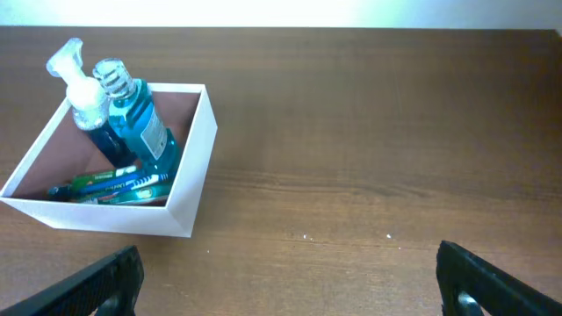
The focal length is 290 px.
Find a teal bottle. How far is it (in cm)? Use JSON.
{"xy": [135, 122], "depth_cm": 33.6}
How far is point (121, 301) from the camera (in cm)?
7.7
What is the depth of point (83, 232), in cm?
38.1
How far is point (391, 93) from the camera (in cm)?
51.6
